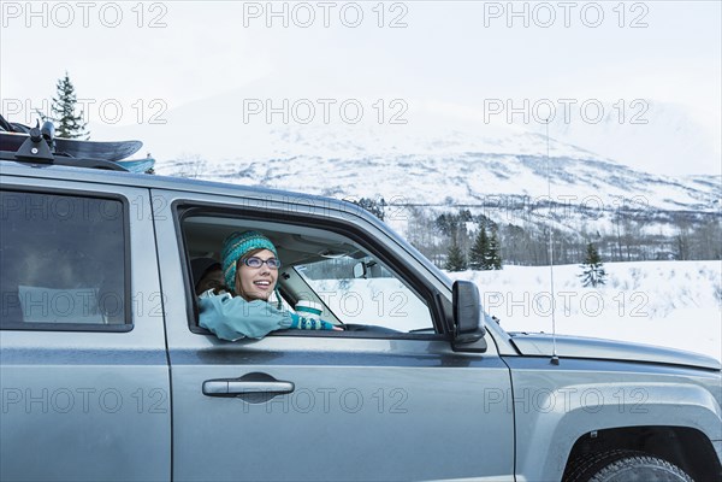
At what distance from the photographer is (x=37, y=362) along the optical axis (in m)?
2.30

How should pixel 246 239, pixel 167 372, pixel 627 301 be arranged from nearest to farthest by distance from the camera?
1. pixel 167 372
2. pixel 246 239
3. pixel 627 301

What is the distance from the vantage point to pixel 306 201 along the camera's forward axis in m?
2.93

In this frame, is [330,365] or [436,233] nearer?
[330,365]

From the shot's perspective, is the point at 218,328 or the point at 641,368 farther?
the point at 641,368

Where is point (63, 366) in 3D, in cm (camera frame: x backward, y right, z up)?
(-232, -94, -40)

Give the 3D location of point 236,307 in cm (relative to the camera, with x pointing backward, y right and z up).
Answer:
(-259, -44, -24)

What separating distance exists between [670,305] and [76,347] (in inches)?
760

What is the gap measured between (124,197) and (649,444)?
2524 mm

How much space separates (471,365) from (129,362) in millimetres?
1287

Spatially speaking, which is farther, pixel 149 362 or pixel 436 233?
pixel 436 233

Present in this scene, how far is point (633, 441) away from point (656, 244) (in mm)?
38914

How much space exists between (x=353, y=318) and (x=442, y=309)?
0.94m

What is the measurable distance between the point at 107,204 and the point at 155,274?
0.30 metres

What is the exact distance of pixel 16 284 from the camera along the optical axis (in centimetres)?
238

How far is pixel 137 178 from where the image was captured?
2672 mm

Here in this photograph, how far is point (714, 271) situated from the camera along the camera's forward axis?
79.7ft

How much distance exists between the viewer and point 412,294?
3059 millimetres

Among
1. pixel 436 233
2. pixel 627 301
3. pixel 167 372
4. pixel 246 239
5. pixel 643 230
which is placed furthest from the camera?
pixel 643 230

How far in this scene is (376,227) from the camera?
2.99 metres

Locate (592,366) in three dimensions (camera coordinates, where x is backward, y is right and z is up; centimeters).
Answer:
(-312, 98, -53)

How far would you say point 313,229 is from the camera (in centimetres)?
305

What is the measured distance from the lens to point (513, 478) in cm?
285
